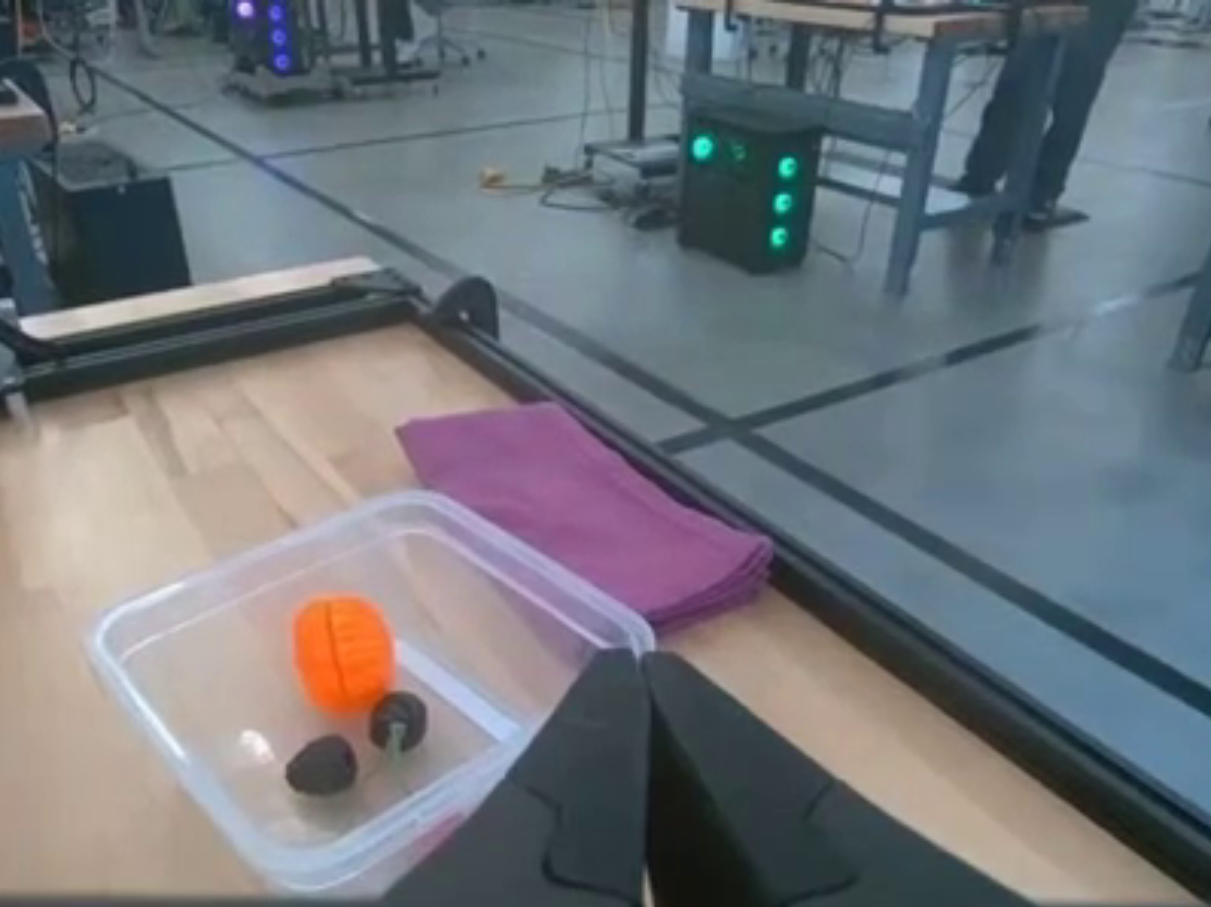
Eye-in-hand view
- If the gripper is at the image centre, which way, right or left, must it move in the image to reach the orange ball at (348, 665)?
- left
- Suppose the orange ball gets flicked horizontally so it crosses the whole picture before leaving. Does it go left or right?
- right
